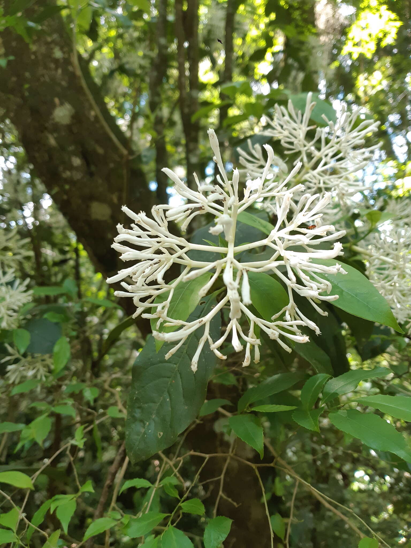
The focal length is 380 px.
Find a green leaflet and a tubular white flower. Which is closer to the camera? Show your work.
Green leaflet: pixel (166, 391), depth ≈ 21.9 cm
Tubular white flower: pixel (230, 267), depth ≈ 17.6 cm
Comparison: 17.6 < 21.9
Closer to the camera: tubular white flower
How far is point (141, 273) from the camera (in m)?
0.195
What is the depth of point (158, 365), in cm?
22.6
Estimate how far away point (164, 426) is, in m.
0.209
